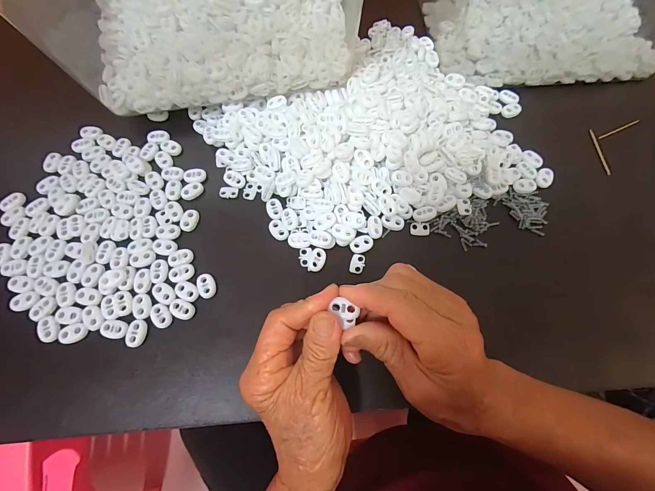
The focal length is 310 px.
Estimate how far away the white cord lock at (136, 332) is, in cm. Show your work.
Endpoints: (141, 319), (132, 348)
Physical size ~ 2.5 cm
Size in the image = sqrt((141 - 132)**2 + (348 - 319)**2) = 30 px
Depth = focal length * physical size / size in the image = 310 * 2.5 / 30 = 25.8 cm
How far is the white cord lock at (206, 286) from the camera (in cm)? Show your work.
Endpoints: (206, 273), (206, 299)
Physical size ~ 2.3 cm
Size in the image = 299 - 273 = 26 px
Depth = focal length * physical size / size in the image = 310 * 2.3 / 26 = 27.4 cm
